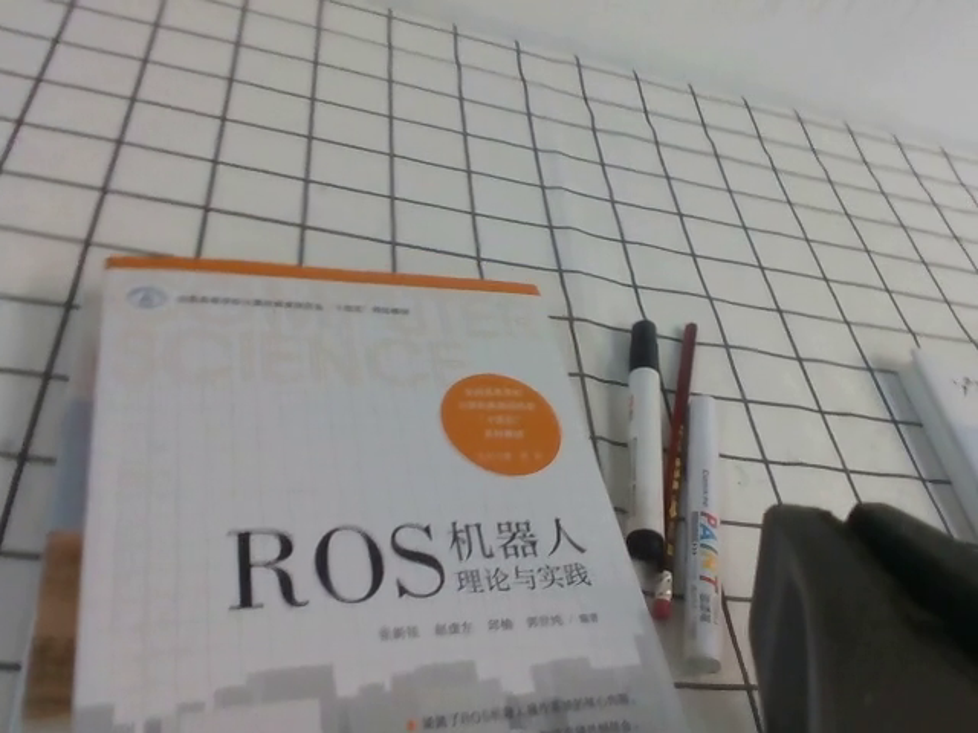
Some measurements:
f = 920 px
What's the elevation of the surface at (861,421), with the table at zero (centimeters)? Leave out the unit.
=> 0.0
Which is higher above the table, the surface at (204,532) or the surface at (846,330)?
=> surface at (204,532)
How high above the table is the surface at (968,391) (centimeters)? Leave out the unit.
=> 1.9
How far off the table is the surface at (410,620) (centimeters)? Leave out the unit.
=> 4.3
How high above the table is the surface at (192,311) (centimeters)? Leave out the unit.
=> 4.4
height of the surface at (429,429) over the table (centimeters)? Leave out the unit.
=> 4.4
